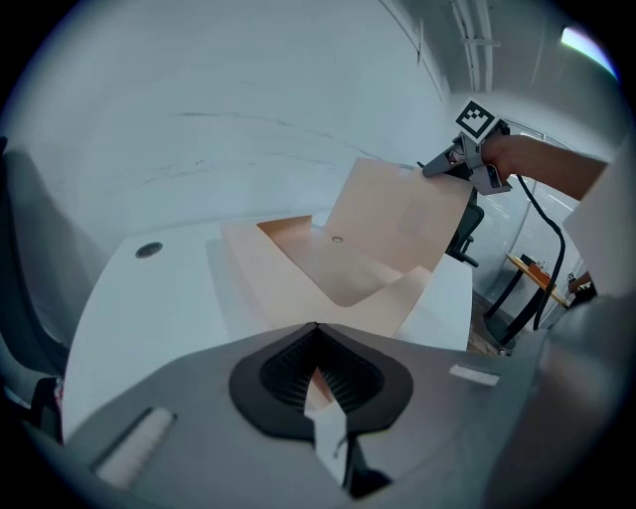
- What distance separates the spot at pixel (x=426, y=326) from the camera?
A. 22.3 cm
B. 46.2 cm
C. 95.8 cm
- A
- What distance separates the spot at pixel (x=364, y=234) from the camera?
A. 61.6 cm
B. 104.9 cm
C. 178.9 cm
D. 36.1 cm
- D
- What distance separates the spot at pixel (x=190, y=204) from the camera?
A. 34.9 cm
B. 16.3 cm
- A
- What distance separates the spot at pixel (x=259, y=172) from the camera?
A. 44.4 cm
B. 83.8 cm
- A
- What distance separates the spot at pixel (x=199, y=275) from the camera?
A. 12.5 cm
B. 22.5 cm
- B
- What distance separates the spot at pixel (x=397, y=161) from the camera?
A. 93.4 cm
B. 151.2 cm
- A
